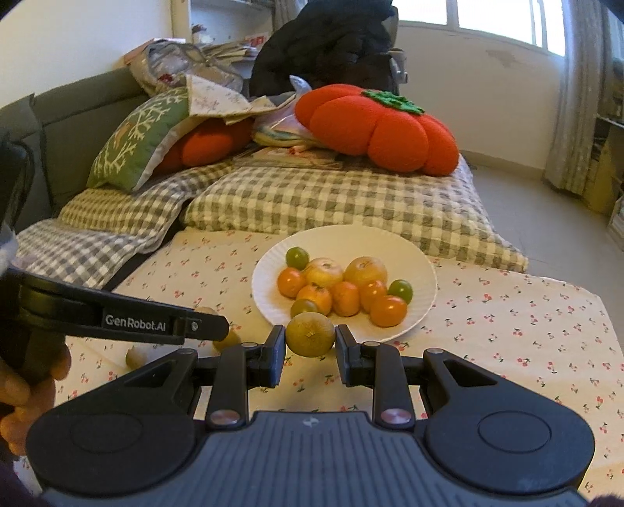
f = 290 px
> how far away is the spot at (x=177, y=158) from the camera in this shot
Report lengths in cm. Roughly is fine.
Close to 63 cm.
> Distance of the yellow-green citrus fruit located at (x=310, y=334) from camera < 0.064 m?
No
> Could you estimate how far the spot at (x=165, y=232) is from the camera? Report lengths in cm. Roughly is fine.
It's about 50 cm away.
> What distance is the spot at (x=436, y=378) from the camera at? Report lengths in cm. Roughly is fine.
Depth: 7 cm.
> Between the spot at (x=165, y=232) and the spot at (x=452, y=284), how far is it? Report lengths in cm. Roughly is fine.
About 49 cm.
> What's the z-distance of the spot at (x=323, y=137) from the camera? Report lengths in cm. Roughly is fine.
It's about 51 cm away.
